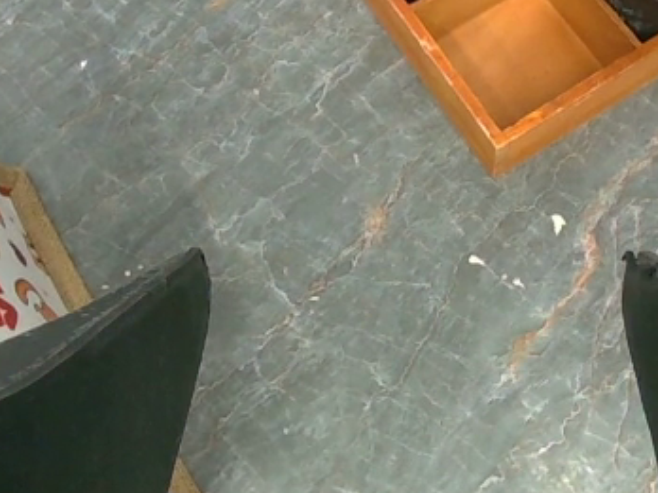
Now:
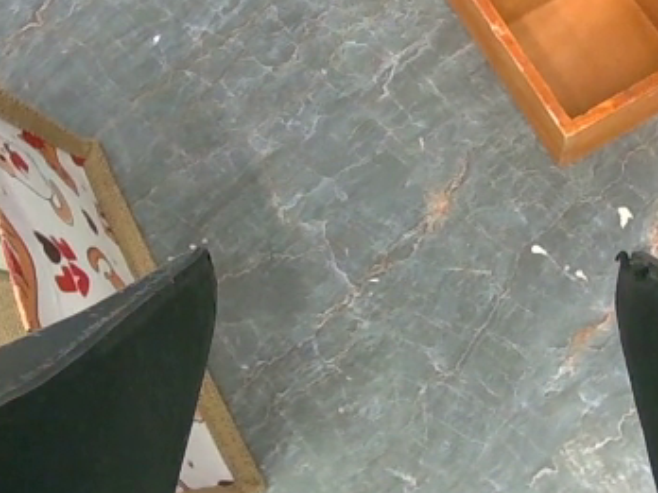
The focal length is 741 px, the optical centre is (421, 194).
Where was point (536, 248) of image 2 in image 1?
[473, 258]
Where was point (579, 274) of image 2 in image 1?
[517, 282]
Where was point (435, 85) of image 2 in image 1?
[368, 102]
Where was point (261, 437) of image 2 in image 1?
[205, 463]
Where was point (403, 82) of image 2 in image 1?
[336, 99]
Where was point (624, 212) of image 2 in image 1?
[558, 219]
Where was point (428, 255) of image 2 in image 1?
[367, 271]
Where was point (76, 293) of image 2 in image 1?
[3, 327]
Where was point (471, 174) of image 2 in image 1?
[407, 188]
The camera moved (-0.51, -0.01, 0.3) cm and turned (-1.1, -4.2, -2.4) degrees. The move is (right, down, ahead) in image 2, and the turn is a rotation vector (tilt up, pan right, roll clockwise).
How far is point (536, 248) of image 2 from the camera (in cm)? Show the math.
Match in image 1: (473, 258)
Lens distortion: small
With the camera's turn undone = (473, 258) rotated by (1.1, 4.2, 2.4) degrees = (525, 247)
Shift in x = 525 - 536 = -11 px
Pixels from centre = 525 - 421 = 104 px
Depth = (focal length · move right - pixels from centre · move ahead) / shift = (741 · (-0.51) - 104 · 0.3) / (-11) = (-377.91 - 31.2) / (-11) = -409.11 / (-11) = 37.2 cm
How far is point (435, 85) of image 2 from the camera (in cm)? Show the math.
Match in image 1: (368, 102)
Lens distortion: small
With the camera's turn undone = (368, 102) rotated by (1.1, 4.2, 2.4) degrees = (427, 87)
Shift in x = 427 - 435 = -8 px, too small to triangulate
Depth by eye ≈ 41.1 cm
